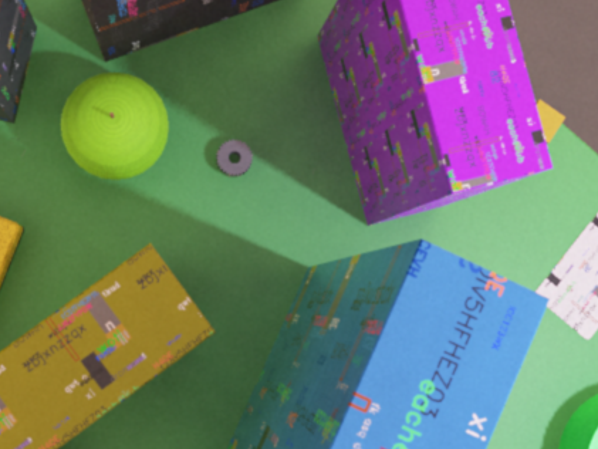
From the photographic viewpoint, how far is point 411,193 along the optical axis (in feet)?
1.907

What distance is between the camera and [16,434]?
469mm

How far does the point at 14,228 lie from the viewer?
2.143 ft

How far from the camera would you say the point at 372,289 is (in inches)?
17.57

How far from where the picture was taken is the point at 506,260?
72.7 cm

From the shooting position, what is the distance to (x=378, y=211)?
670mm

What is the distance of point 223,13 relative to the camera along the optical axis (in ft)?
2.276

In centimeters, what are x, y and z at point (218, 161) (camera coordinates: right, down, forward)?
(-5.8, -4.5, 69.0)

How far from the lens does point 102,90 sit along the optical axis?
2.075ft

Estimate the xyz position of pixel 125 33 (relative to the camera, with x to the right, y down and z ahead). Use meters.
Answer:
(-0.116, -0.128, 0.646)

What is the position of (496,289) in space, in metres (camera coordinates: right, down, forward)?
(0.081, 0.027, 0.400)

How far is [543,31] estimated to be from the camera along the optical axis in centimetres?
163.5
